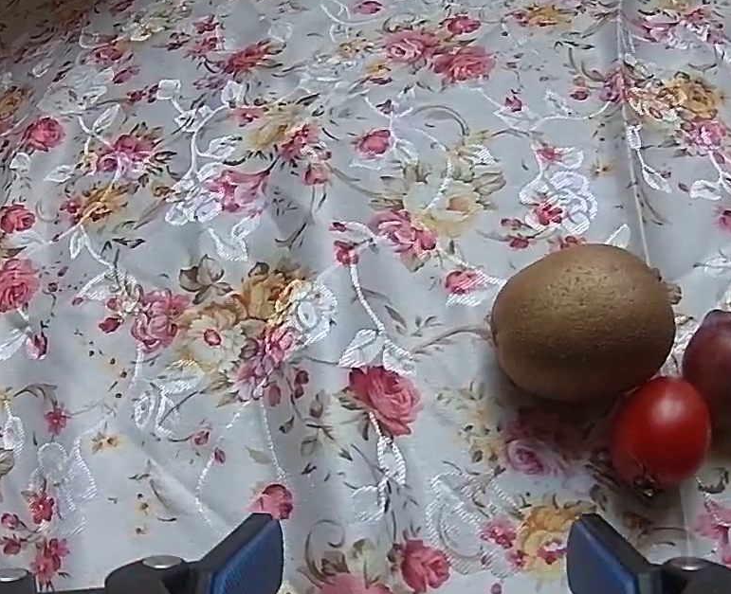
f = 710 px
| closer to camera (pixel (639, 421) vs the floral counter near (139, 278)) | pixel (639, 421) |
| closer to camera (pixel (128, 378) vs pixel (150, 547)) | pixel (150, 547) |
| closer to camera (pixel (521, 63) vs pixel (547, 341)) | pixel (547, 341) |
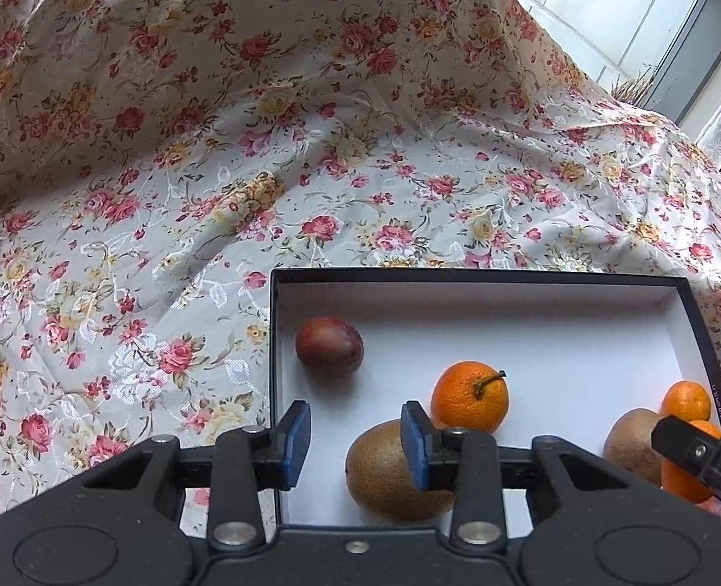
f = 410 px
| closer to camera (the kiwi near (389, 475) vs pixel (369, 16)) | the kiwi near (389, 475) |
| closer to camera (pixel (249, 499) vs pixel (336, 262)) | pixel (249, 499) |
| closer to camera (pixel (382, 484) vs pixel (230, 513)) | pixel (230, 513) |
